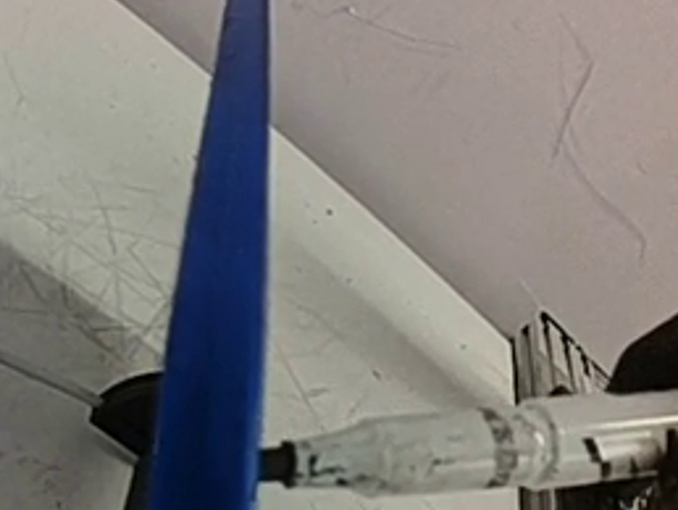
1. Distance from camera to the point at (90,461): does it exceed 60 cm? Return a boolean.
False
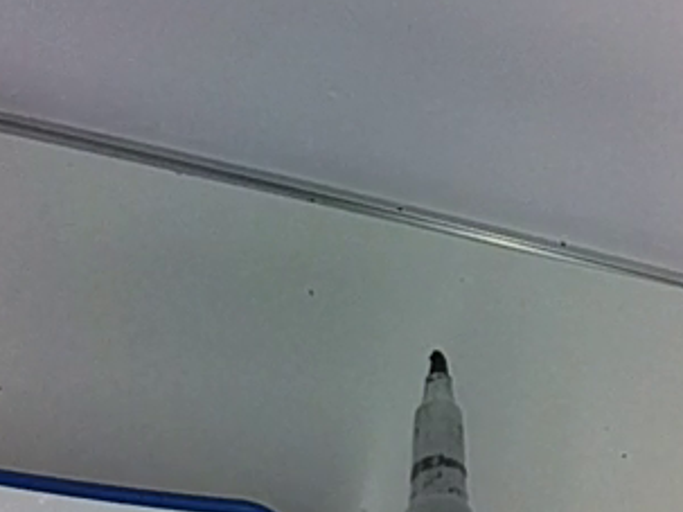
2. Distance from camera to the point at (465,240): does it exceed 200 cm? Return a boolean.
False
